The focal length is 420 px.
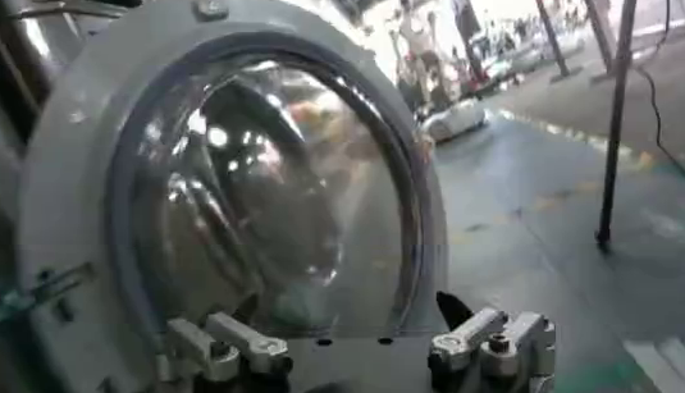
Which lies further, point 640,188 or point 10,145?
point 640,188

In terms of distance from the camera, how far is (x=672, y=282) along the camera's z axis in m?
0.97

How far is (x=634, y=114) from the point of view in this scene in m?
2.33

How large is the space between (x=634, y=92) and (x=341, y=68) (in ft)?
9.70

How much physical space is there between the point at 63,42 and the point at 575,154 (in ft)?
7.33

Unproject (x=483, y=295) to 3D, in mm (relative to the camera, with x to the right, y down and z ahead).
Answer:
(425, 298, 1284)

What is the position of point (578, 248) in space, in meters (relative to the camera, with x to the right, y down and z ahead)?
(0.712, 0.159, 1.292)

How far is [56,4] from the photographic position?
19.19 inches

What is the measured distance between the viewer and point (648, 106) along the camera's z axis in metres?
2.35

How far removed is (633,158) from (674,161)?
216mm

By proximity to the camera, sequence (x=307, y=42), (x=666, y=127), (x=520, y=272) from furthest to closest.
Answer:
1. (x=666, y=127)
2. (x=520, y=272)
3. (x=307, y=42)

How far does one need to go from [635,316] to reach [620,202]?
25.71 inches

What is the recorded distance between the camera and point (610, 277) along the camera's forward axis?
1.09 m

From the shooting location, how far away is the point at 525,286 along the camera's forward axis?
122.4 cm

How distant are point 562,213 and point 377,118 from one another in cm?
124.0

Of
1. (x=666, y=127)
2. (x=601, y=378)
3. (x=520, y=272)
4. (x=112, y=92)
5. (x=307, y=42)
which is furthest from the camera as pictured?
(x=666, y=127)

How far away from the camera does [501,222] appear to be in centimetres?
176.5

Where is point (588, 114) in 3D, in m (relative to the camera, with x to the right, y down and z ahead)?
(1.592, -0.531, 2.781)

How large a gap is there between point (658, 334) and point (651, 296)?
0.14 meters

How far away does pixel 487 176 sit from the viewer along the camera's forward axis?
2528 millimetres

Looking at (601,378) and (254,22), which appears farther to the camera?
(601,378)

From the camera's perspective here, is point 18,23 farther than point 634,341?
No

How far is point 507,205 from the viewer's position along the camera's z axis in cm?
191.1
